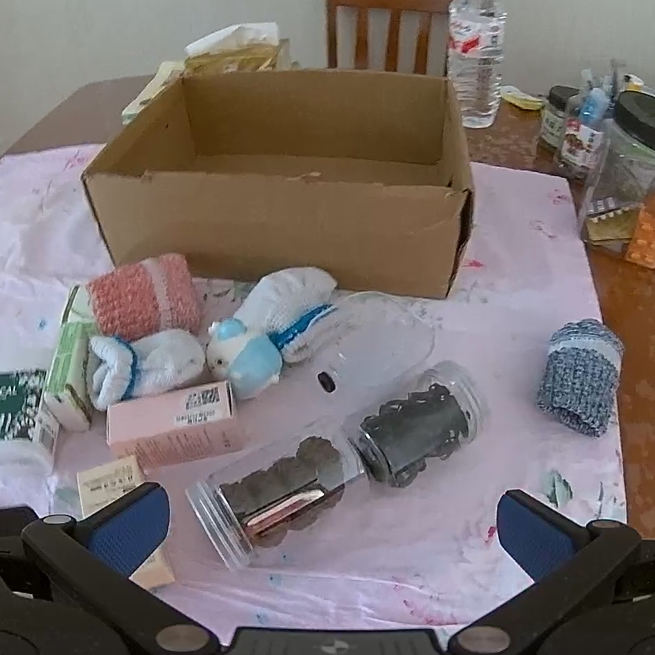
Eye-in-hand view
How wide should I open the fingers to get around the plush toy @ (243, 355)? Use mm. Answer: 53 mm
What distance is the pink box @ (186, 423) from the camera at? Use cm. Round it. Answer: 29 cm
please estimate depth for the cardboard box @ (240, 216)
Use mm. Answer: 352 mm
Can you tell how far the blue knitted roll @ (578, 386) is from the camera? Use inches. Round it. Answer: 12 in
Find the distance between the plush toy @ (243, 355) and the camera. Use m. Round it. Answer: 0.31 m
